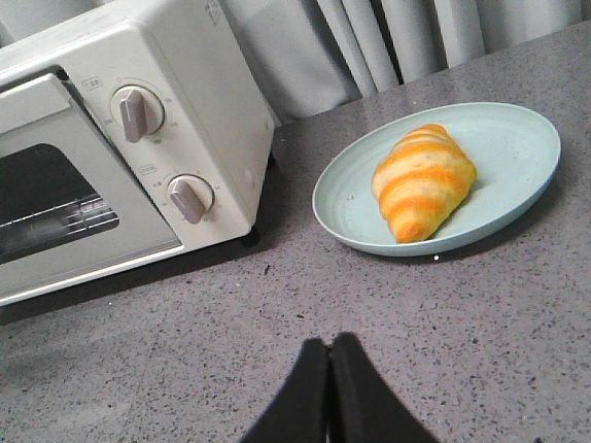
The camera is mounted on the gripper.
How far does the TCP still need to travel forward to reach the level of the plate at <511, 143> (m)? Around 0.33 metres forward.
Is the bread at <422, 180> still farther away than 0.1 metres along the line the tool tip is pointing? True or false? true
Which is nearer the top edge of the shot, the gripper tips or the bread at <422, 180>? The bread at <422, 180> is nearer the top of the shot than the gripper tips.
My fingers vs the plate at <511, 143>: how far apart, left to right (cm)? My estimate is 16 centimetres right.
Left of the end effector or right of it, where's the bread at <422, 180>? It's right for the bread at <422, 180>.
